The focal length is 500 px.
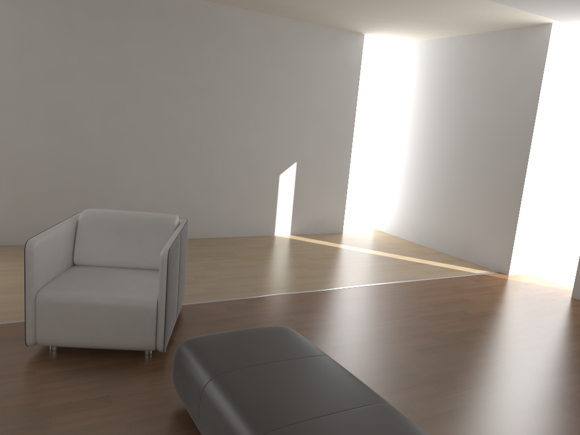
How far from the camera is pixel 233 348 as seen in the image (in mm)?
2332

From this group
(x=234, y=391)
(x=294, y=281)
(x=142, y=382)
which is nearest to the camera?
(x=234, y=391)

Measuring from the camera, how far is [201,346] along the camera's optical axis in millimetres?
2344

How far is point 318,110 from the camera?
627cm

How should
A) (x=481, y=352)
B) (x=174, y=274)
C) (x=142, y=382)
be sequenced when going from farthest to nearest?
(x=481, y=352) > (x=174, y=274) > (x=142, y=382)

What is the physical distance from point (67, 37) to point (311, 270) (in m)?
3.22

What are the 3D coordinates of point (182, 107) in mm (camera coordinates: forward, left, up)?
(5426, 1166, 1190)

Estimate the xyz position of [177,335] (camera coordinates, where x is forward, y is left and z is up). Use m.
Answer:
(3.21, 0.72, -0.76)

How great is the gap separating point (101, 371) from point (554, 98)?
4.95 meters

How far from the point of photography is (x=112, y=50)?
498cm

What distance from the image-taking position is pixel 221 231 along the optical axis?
596cm

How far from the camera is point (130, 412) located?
2.35 meters

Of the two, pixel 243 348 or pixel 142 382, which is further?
pixel 142 382

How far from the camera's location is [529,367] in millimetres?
3202

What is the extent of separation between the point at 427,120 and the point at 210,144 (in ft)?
9.14

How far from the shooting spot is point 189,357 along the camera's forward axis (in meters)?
2.28

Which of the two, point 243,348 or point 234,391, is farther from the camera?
point 243,348

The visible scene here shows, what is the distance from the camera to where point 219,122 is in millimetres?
5669

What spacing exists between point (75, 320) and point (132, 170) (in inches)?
111

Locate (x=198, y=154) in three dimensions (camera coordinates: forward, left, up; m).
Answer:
(5.62, 1.02, 0.71)

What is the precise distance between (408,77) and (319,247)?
105 inches

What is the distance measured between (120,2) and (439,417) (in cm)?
461

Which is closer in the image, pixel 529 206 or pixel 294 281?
pixel 294 281
